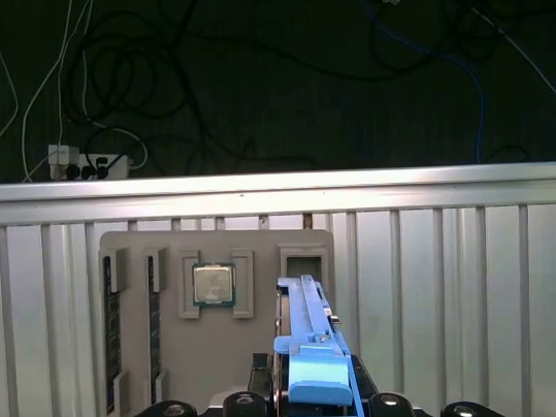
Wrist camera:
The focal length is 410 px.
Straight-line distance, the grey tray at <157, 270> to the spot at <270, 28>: 1.04 m.
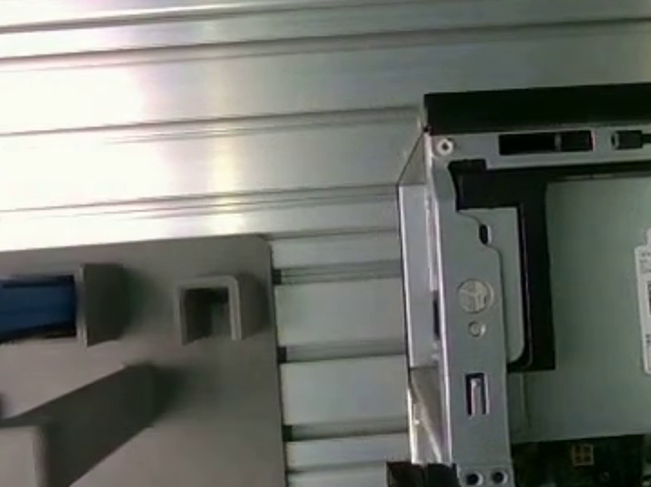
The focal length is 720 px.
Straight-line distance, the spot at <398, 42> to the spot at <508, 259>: 0.21 m.
